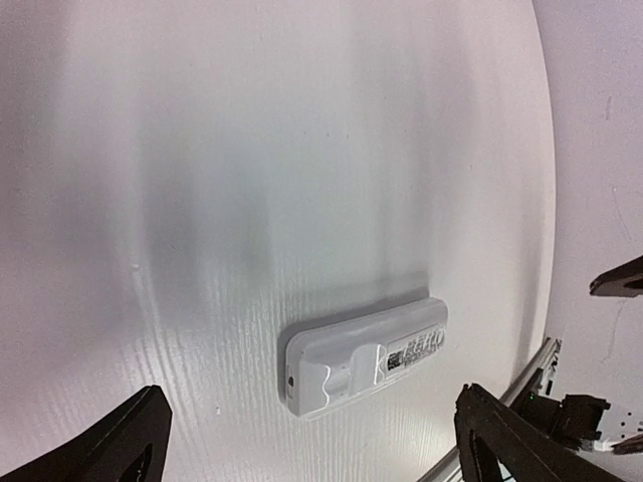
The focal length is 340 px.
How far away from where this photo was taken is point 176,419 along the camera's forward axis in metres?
0.133

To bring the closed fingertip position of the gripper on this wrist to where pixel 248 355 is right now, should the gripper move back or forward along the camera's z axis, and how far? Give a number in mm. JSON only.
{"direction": "forward", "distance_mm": 62}

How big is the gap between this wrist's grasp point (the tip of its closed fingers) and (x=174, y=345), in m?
0.070

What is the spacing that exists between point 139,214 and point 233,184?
43 millimetres

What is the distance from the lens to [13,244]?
91 mm

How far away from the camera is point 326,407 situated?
6.28 inches

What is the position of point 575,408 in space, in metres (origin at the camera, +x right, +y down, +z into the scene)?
(0.387, 0.255, 0.356)

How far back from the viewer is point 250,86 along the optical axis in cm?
14.5

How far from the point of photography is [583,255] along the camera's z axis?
49.1 centimetres

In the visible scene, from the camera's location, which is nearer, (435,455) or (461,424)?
(461,424)

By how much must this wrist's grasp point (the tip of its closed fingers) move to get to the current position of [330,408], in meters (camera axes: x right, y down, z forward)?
(0.010, 0.037, 0.069)

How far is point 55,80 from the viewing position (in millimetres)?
94

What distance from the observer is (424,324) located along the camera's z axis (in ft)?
0.678

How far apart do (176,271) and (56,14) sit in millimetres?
119

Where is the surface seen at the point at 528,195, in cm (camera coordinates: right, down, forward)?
(28.4, -5.2, 38.6)

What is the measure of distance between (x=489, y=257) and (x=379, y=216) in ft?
0.583

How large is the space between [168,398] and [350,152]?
154 millimetres

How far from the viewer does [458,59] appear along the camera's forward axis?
26.0 centimetres

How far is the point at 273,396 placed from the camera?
16.5 centimetres

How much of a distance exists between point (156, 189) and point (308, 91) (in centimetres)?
9.1

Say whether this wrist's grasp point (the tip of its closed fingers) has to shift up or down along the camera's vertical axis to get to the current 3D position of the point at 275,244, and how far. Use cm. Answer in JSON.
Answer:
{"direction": "up", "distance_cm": 4.8}

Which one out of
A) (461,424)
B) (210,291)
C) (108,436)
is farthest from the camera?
(210,291)

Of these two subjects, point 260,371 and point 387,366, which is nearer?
point 260,371

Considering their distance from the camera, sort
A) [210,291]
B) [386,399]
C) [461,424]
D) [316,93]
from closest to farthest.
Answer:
[461,424], [210,291], [316,93], [386,399]

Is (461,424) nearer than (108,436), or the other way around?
(108,436)

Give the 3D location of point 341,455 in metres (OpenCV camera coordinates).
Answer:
(0.020, 0.152, 0.202)

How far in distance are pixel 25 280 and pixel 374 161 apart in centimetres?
18.5
